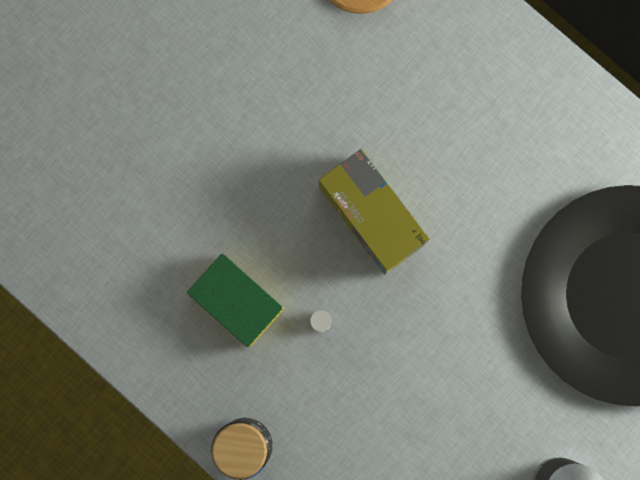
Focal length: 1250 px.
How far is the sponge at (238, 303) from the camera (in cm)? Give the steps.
Real span ≈ 9.9 cm
Endpoints: (204, 272), (266, 328)
Span in the image = √((266 − 204)² + (328 − 272)²) = 84 px
Distance = focal length × real span / span in the image = 1250 × 9.9 / 84 = 147.3 cm
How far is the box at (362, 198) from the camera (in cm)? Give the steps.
Real span ≈ 13.3 cm
Endpoints: (338, 165), (407, 257)
Span in the image = √((407 − 338)² + (257 − 165)²) = 115 px
Distance = focal length × real span / span in the image = 1250 × 13.3 / 115 = 144.6 cm
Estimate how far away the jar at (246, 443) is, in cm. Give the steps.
Real span ≈ 7.1 cm
Endpoints: (220, 471), (264, 426)
Span in the image = √((264 − 220)² + (471 − 426)²) = 63 px
Distance = focal length × real span / span in the image = 1250 × 7.1 / 63 = 140.9 cm
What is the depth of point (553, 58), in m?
1.534
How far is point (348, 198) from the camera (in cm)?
144.8
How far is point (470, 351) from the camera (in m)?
1.500
